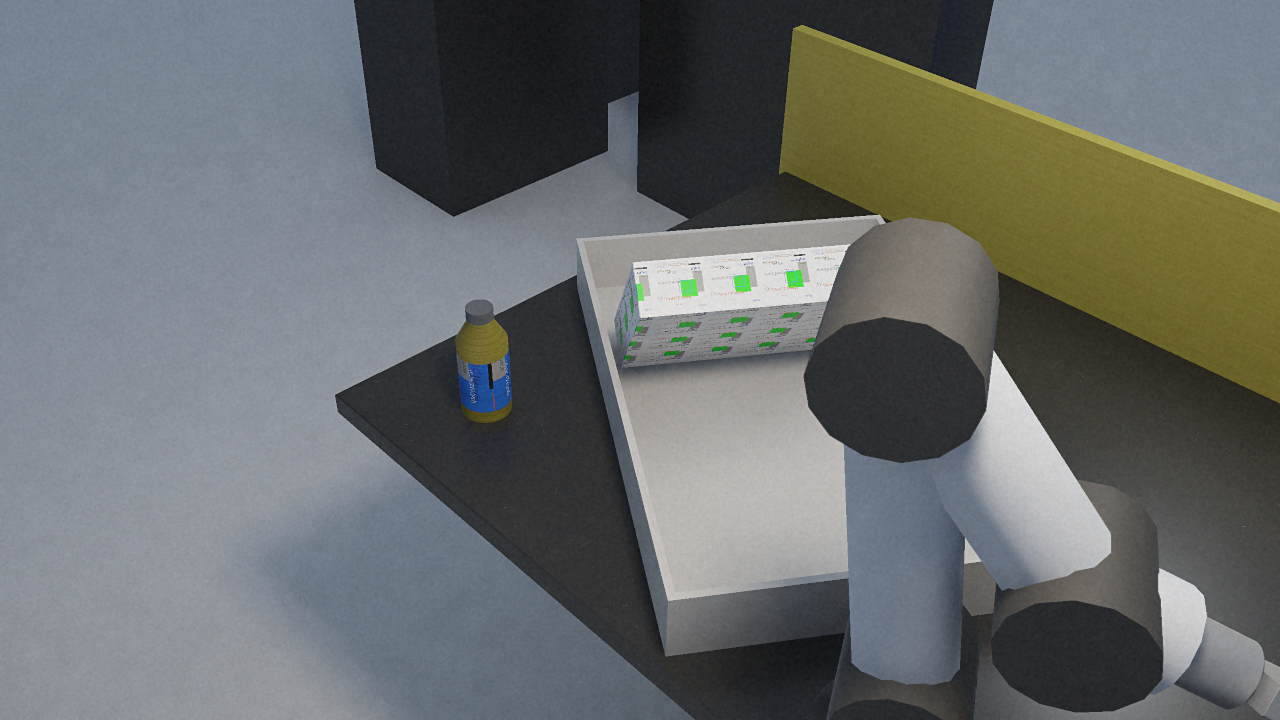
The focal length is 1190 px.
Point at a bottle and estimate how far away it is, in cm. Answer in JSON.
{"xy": [483, 365], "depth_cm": 127.6}
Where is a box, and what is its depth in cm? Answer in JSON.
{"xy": [724, 305], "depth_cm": 122.6}
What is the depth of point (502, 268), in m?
2.856
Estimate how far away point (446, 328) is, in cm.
265.9
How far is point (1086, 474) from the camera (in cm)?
127.3
